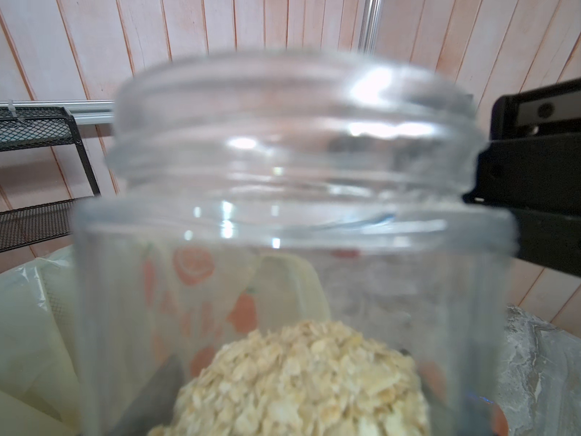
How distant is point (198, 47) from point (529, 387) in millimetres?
827

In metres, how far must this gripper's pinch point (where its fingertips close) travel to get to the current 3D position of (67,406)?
0.236

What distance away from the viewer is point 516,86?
541 mm

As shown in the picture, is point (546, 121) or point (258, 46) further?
point (258, 46)

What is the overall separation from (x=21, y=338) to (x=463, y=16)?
876mm

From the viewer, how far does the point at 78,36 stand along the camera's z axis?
0.359 m

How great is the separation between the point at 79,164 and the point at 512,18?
874 millimetres

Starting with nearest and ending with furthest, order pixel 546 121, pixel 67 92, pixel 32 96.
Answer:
1. pixel 546 121
2. pixel 32 96
3. pixel 67 92

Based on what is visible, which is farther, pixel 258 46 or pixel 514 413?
pixel 258 46

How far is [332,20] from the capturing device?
25.19 inches

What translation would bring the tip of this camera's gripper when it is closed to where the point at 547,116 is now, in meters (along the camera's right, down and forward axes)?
(0.100, -0.089, 0.002)

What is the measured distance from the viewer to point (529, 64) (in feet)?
1.705

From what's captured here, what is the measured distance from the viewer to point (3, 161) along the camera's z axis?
0.347m

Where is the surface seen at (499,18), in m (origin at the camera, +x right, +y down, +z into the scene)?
(0.444, -0.398, 0.531)

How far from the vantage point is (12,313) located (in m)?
0.173

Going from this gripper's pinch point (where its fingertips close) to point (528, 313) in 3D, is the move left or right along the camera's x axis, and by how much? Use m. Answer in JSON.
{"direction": "right", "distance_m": 0.548}

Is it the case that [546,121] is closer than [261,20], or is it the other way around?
[546,121]

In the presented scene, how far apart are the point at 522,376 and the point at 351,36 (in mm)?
828

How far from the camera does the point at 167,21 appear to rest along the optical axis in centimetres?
42.4

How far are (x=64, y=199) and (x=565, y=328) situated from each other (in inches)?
42.00

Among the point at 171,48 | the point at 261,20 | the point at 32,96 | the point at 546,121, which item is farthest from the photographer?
the point at 261,20

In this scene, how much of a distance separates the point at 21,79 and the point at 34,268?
0.298 metres

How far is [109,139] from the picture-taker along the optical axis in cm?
41.7

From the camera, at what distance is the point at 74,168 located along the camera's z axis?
0.401 m

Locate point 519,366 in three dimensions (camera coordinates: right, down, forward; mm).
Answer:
(427, 260, 453)

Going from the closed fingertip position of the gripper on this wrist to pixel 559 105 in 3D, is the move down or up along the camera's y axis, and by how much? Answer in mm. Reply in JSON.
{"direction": "up", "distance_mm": 92}

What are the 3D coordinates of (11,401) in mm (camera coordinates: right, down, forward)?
(-193, 119, 163)
